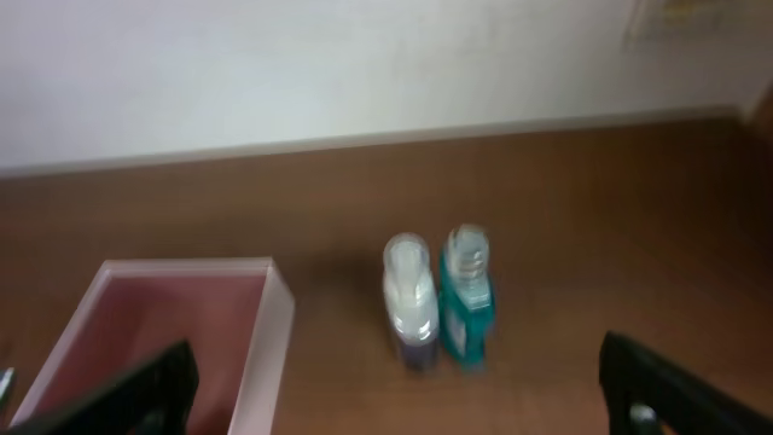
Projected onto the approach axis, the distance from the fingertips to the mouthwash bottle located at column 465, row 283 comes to 19.0 cm.
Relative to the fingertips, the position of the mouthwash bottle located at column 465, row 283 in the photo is higher.
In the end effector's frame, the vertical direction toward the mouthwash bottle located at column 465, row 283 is down.
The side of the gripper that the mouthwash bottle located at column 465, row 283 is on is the right.
